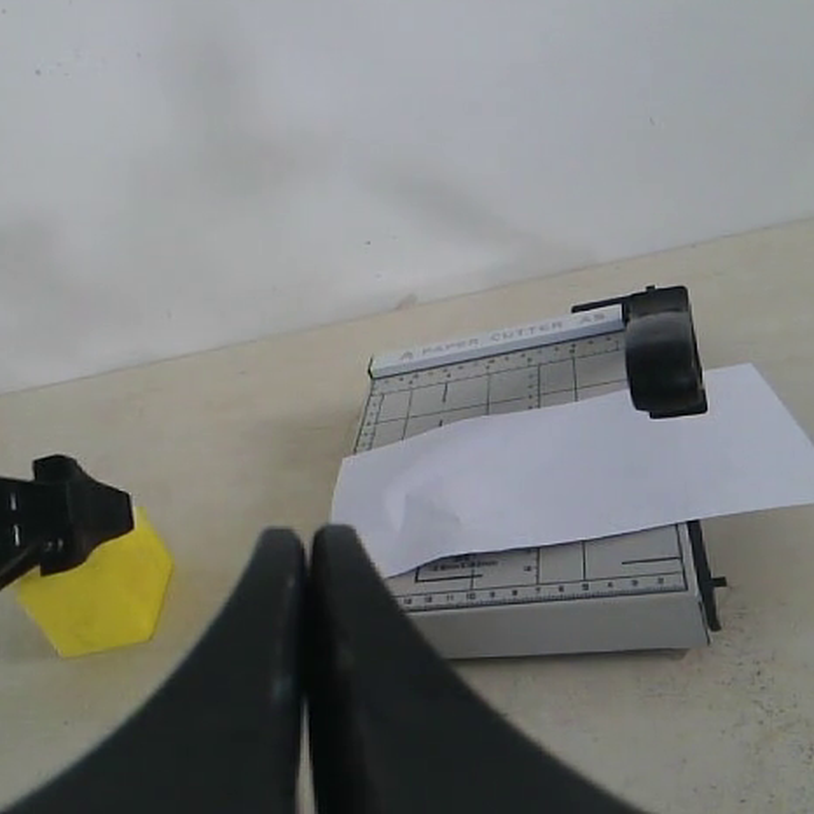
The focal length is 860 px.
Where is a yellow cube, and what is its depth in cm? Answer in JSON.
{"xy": [102, 605], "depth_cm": 49.3}
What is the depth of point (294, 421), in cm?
64.9
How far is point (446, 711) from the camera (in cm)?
7.4
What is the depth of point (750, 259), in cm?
59.2
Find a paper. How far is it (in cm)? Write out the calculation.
Location: (587, 469)
Edge pixels: (333, 510), (801, 431)
Apparent size = √((801 - 333)² + (510 - 431)²) = 475 px
Physical size ≈ 23.2 cm
Distance from the camera = focal length × physical size / apparent size = 860 × 23.2 / 475 = 42.0 cm
